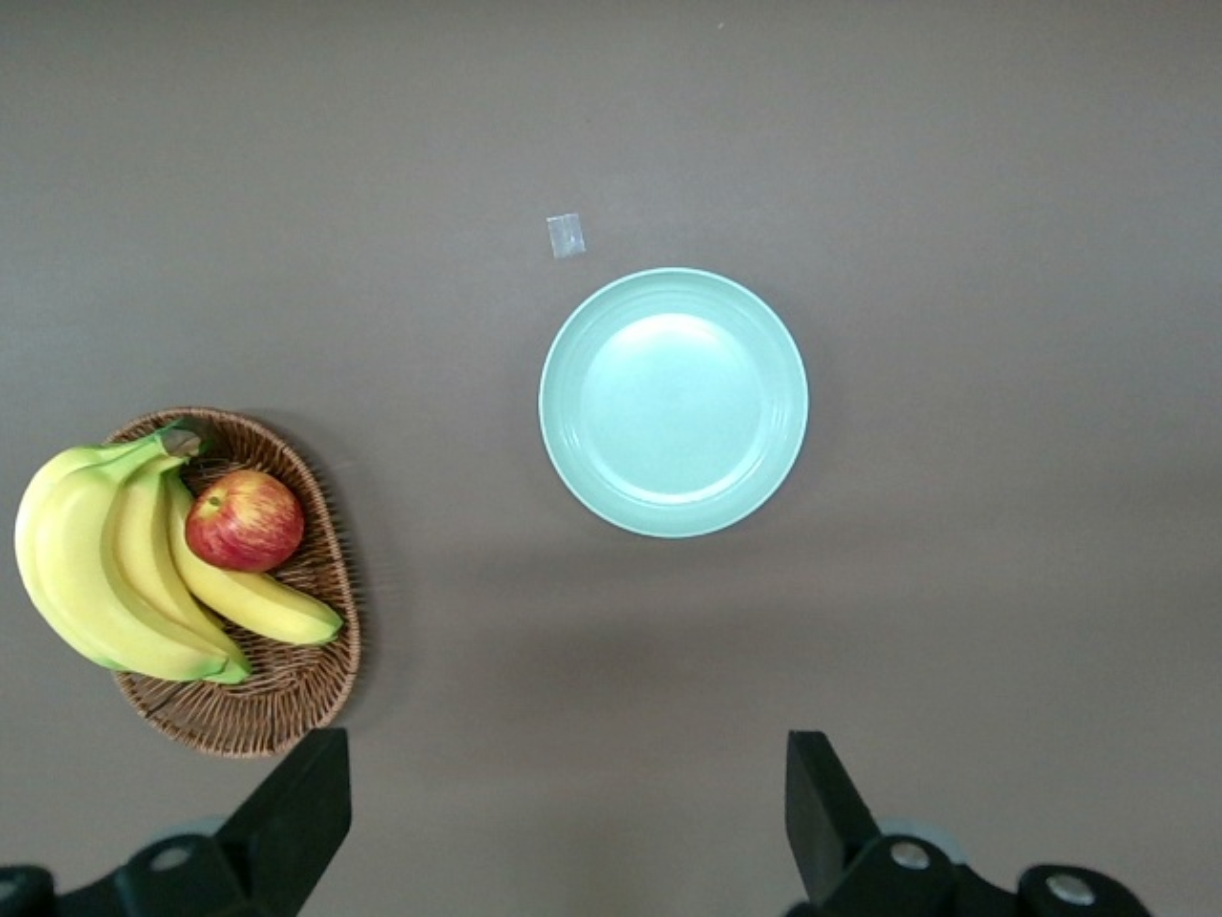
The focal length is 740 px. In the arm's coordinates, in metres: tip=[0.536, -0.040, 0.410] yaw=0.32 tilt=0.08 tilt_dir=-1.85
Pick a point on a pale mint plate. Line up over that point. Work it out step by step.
Pale mint plate: pixel (671, 402)
Going straight down, the gripper lands at: (627, 467)
Offset right in the image ≈ 0.034 m
Offset up in the image ≈ 0.049 m
Image right, in the arm's axes = (cos(yaw), sin(yaw)) = (cos(0.32), sin(0.32)) = (0.949, 0.315)
Image up, in the arm's axes = (-sin(yaw), cos(yaw)) = (-0.315, 0.949)
Move = offset right · image right + offset up · image up = 0.034 · (0.949, 0.315) + 0.049 · (-0.315, 0.949) = (0.017, 0.057) m
New position = tip + move = (0.536, -0.040) + (0.017, 0.057) = (0.553, 0.017) m
Length of the move = √(0.017² + 0.057²) = 0.059 m
Lined up before moving (within 0.02 m)? 0.059 ≥ 0.02, so no
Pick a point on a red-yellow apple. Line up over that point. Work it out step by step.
Red-yellow apple: pixel (243, 518)
Going straight down, the gripper lands at: (627, 467)
Offset right in the image ≈ -0.274 m
Offset up in the image ≈ -0.025 m
Image right, in the arm's axes = (cos(yaw), sin(yaw)) = (cos(0.32), sin(0.32)) = (0.949, 0.315)
Image up, in the arm's axes = (-sin(yaw), cos(yaw)) = (-0.315, 0.949)
Move = offset right · image right + offset up · image up = -0.274 · (0.949, 0.315) + (-0.025) · (-0.315, 0.949) = (-0.252, -0.110) m
New position = tip + move = (0.536, -0.040) + (-0.252, -0.110) = (0.284, -0.150) m
Length of the move = √((-0.252)² + (-0.110)²) = 0.275 m
Lined up before moving (within 0.02 m)? 0.275 ≥ 0.02, so no
